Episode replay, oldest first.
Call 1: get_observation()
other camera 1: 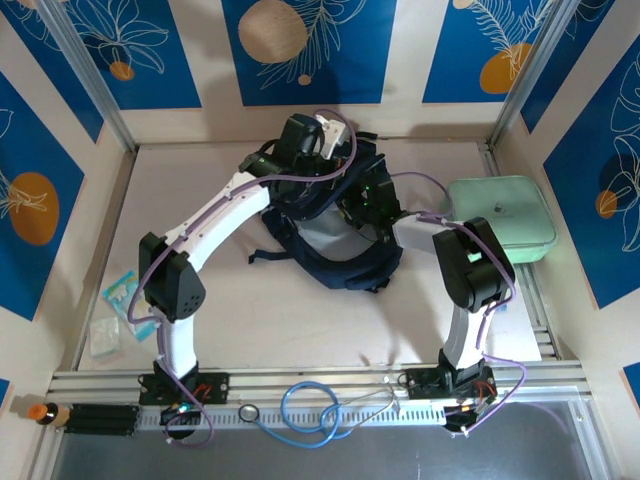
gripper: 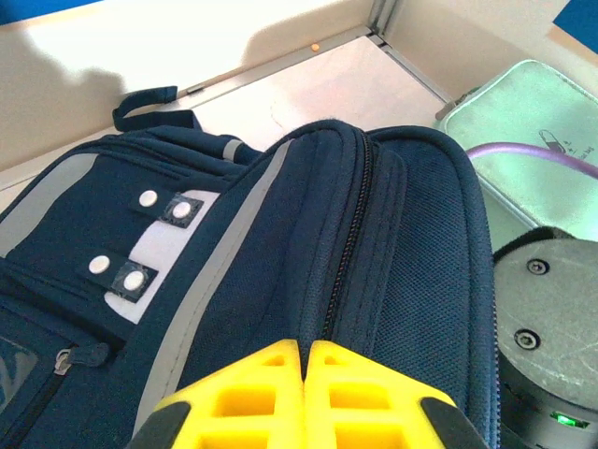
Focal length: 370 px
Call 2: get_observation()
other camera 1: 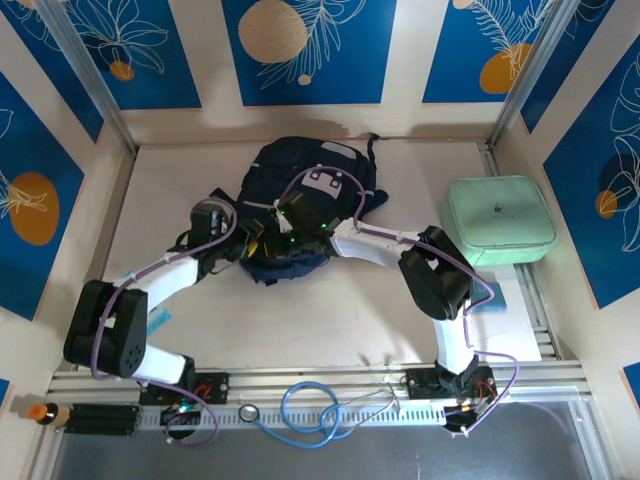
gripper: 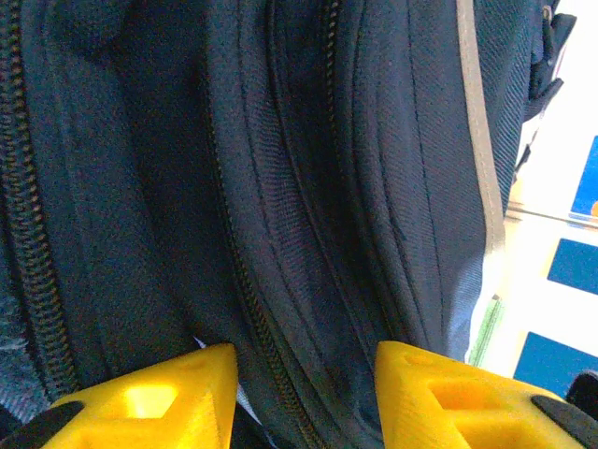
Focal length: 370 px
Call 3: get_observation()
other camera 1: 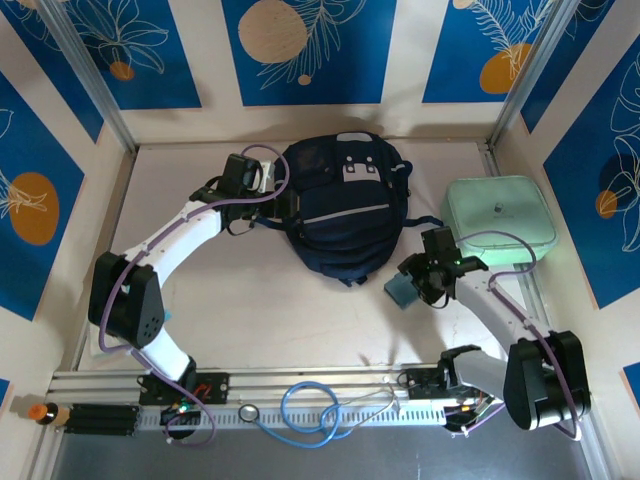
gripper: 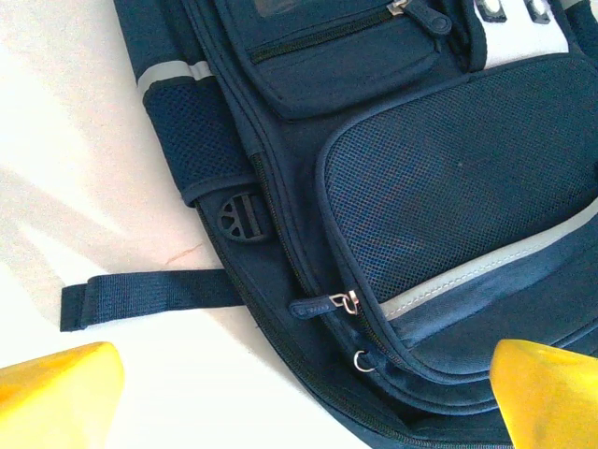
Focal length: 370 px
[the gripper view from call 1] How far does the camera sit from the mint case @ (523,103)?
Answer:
Approximately 43.9cm.
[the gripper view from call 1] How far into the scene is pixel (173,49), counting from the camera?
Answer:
43.1cm, roughly.
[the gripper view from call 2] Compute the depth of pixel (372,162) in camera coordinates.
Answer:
8.3cm from the camera.
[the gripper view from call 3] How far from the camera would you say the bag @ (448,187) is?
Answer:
About 20.7cm from the camera.
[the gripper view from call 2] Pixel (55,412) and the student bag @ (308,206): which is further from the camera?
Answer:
I think the student bag @ (308,206).
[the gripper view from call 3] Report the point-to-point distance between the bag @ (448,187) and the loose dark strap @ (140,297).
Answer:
Just about 18.6cm.
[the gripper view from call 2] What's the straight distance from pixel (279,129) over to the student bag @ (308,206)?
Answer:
1.9cm or so.
